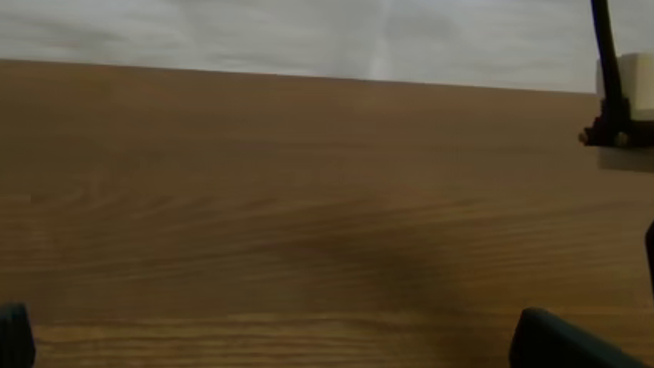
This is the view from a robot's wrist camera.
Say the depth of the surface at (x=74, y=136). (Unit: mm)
433 mm
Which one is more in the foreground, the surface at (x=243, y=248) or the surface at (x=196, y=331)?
The surface at (x=196, y=331)
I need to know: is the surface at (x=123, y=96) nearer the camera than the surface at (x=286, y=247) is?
No
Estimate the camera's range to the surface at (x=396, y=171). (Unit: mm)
488 mm
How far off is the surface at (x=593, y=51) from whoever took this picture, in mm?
721 mm
